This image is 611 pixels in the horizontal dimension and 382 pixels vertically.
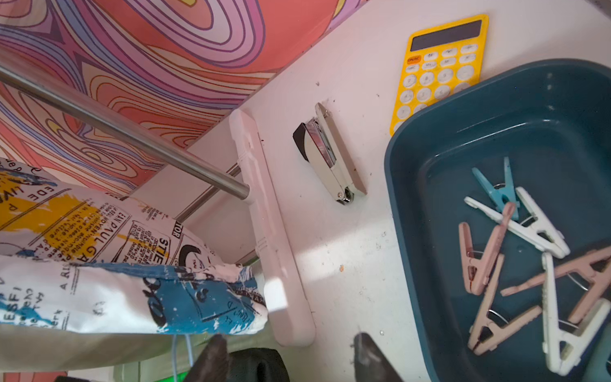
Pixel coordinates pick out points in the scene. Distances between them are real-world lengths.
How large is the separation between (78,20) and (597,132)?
70.0 centimetres

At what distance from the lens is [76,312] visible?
0.15m

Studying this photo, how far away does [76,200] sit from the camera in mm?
245

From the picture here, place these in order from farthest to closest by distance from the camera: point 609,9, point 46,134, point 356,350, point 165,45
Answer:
point 46,134 > point 165,45 > point 609,9 > point 356,350

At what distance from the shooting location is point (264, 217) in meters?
0.39

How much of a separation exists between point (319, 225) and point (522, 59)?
0.924 ft

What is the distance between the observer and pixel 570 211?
9.43 inches

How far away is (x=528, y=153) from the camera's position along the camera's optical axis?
0.881 feet

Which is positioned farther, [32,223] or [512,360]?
[512,360]

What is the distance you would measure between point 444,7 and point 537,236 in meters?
0.30

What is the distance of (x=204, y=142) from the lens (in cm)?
63.6

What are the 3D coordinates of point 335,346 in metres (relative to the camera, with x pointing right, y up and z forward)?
(0.033, -0.165, 0.310)

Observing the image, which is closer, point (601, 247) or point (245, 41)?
point (601, 247)

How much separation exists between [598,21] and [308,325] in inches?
15.96

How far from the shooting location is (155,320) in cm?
16.8

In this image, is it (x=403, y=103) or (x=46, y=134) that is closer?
(x=403, y=103)

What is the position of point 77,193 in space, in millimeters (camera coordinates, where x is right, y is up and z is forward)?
(-224, -2, 253)

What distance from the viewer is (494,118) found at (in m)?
0.28

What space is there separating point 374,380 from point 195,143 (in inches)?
26.30

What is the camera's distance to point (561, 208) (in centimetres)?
24.3

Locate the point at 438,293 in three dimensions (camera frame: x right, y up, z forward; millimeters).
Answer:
(123, -90, 263)

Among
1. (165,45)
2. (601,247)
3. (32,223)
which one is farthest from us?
(165,45)

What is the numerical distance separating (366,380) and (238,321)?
154 mm
